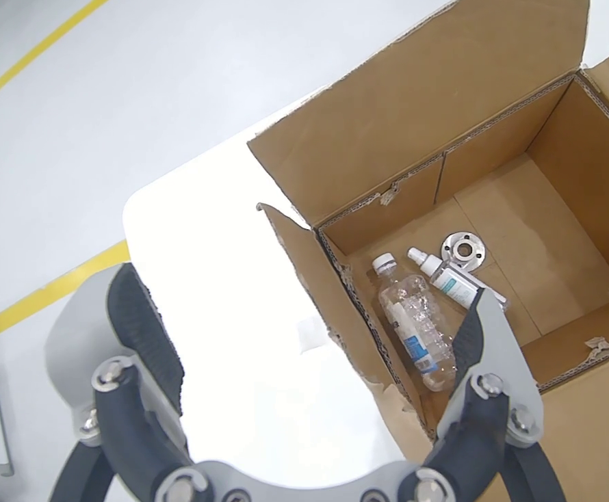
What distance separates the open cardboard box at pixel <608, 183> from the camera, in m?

0.34 m

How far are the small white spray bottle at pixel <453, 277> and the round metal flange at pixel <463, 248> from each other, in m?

0.05 m

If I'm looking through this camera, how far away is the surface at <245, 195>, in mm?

567 mm

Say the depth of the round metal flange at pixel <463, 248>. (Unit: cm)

45 cm

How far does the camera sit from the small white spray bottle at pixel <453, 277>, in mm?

418 mm

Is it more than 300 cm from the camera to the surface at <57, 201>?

no

